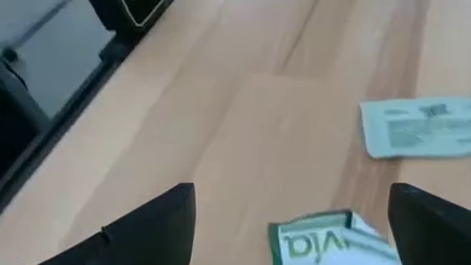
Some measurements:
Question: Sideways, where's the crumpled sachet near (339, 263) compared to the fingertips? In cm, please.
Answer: right: 2.3 cm

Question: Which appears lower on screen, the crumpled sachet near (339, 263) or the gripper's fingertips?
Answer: the crumpled sachet near (339, 263)

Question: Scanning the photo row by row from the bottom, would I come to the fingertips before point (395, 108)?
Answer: yep

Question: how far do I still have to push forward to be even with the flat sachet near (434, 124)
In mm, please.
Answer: about 79 mm

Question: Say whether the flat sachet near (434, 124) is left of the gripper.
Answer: nope

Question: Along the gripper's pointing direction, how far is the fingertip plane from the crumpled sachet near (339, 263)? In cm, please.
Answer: about 2.9 cm

